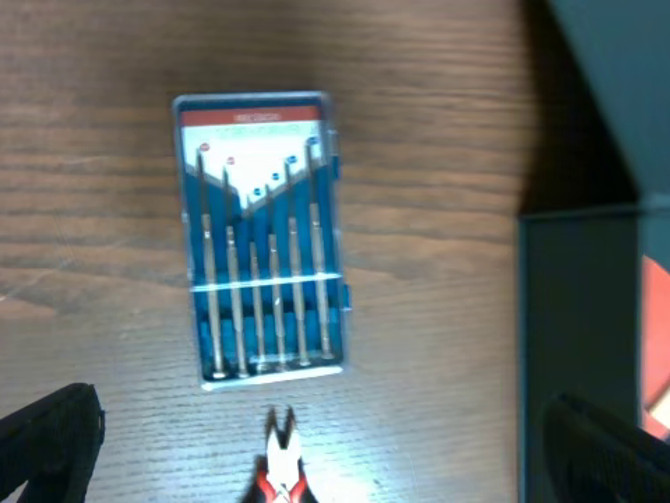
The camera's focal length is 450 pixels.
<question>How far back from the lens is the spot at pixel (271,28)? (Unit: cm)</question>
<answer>22.1 centimetres.</answer>
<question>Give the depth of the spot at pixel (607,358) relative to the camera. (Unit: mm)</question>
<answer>183 millimetres.</answer>
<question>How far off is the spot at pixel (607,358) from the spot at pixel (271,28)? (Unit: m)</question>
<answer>0.211 metres.</answer>
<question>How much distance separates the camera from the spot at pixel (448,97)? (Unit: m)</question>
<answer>0.240 metres.</answer>
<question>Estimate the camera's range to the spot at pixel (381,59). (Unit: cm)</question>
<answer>23.2 centimetres.</answer>
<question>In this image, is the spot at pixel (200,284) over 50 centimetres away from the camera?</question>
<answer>No.</answer>
